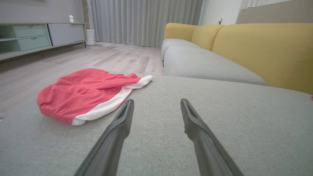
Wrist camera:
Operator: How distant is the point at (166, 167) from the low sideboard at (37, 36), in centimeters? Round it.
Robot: About 225 cm, straight-line.
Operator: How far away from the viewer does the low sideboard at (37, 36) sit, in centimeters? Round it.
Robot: Approximately 150 cm.
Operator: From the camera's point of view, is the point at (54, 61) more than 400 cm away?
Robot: No.
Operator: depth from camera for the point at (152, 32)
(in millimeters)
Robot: Around 3387 mm.
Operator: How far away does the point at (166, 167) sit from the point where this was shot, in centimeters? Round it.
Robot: The camera is 17 cm from the point at (166, 167).
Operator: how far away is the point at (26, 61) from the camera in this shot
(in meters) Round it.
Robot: It's roughly 1.53 m from the lens.
